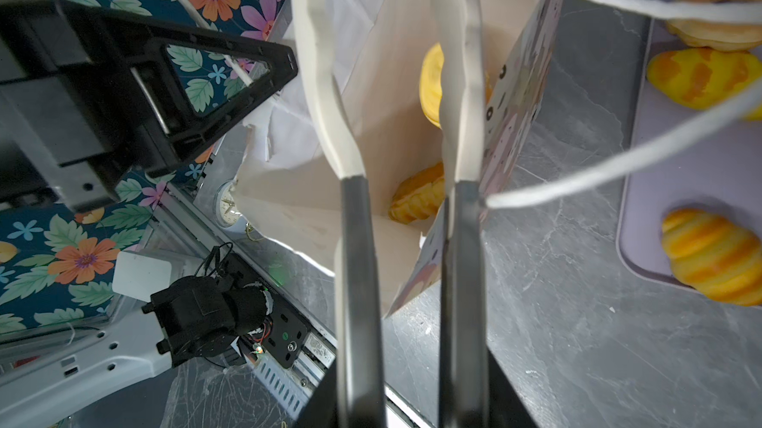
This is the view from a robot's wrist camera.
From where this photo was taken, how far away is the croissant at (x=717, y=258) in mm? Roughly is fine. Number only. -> 257
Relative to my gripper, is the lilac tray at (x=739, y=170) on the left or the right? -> right
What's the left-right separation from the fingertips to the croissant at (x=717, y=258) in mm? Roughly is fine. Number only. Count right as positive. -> +273
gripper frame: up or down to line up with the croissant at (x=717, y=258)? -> down
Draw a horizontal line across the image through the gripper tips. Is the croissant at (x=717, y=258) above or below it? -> above
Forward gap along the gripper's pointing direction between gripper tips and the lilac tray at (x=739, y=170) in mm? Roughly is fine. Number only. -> 210
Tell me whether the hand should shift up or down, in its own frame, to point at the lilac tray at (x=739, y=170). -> down
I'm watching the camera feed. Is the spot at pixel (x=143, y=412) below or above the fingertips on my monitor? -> below
